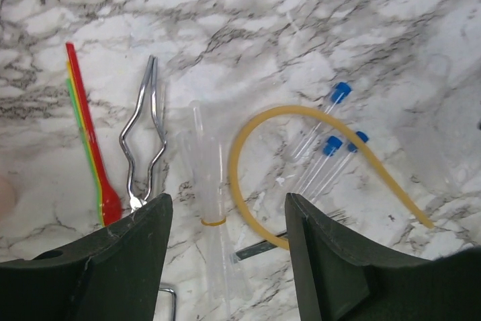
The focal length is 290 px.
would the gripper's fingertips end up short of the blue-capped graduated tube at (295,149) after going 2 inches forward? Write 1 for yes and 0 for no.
1
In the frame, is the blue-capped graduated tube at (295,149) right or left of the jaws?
Right
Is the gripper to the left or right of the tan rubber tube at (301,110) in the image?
Left
